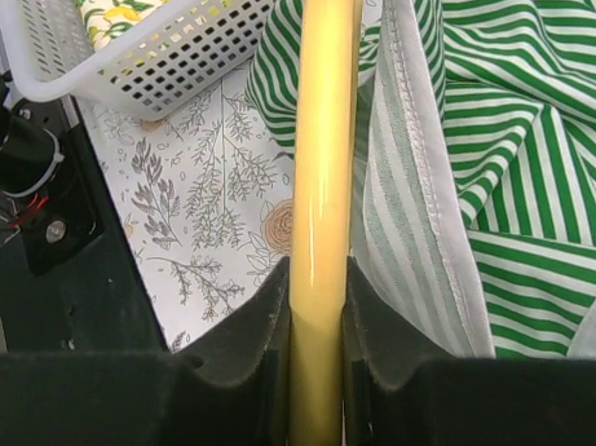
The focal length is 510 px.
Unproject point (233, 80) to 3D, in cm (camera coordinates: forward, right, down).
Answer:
(41.5, -5.2, -11.7)

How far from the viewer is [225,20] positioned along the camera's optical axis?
35.1 centimetres

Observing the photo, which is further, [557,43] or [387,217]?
[557,43]

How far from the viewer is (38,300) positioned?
1.350ft

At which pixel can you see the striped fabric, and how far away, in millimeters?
[555, 122], 232 millimeters

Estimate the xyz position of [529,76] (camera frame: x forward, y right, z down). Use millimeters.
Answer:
(253, 119, -75)

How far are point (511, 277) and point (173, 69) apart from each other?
276mm

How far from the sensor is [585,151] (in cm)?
26.3

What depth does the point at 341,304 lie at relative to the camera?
103 millimetres

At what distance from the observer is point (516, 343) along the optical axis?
218mm

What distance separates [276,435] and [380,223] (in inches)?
3.71

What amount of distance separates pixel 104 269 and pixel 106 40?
0.177 m

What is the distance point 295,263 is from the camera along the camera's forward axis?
103mm

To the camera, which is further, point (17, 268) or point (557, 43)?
point (17, 268)

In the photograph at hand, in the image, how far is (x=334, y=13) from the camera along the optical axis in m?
0.109

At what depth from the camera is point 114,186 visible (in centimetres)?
42.3

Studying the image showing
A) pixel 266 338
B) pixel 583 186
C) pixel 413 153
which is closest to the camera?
pixel 266 338

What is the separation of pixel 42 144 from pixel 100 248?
0.351 feet
